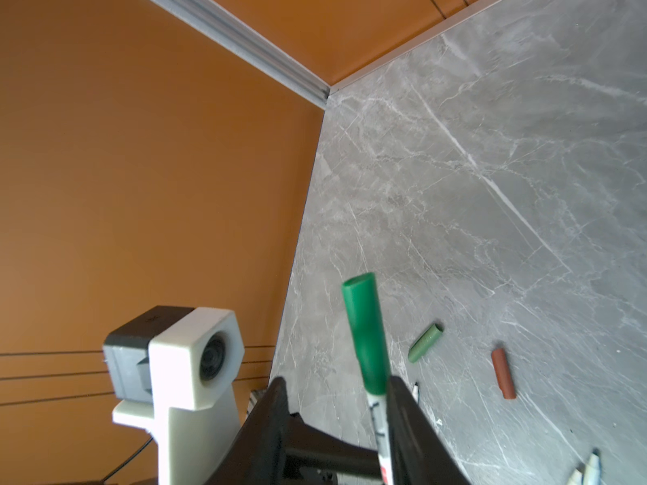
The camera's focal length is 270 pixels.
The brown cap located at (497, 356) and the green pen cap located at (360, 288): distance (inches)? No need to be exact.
10 inches
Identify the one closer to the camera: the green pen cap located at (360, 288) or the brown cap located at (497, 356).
the green pen cap
